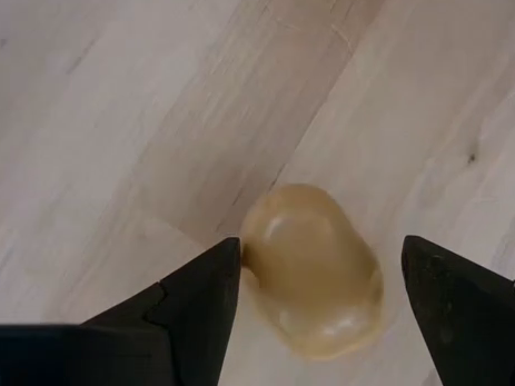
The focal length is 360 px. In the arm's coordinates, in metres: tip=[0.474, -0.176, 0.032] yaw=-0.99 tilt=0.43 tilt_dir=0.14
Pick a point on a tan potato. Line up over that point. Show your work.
Tan potato: at (313, 274)
Going straight down, the gripper lands at: (309, 250)
Error right in the picture ≈ 0.001 m
Error up in the picture ≈ -0.008 m
Picture right, in the arm's axes = (cos(yaw), sin(yaw)) = (cos(-0.99), sin(-0.99)) = (0.549, -0.836)
Picture up, in the arm's axes = (-sin(yaw), cos(yaw)) = (0.836, 0.549)
Move = error right × picture right + error up × picture up = 0.001 × (0.549, -0.836) + (-0.008) × (0.836, 0.549) = (-0.006, -0.005) m
New position = tip + move = (0.474, -0.176) + (-0.006, -0.005) = (0.468, -0.181) m
Distance to move = √((-0.006)² + (-0.005)²) = 0.008 m
Lined up before moving (within 0.02 m)? 0.008 < 0.02, so yes
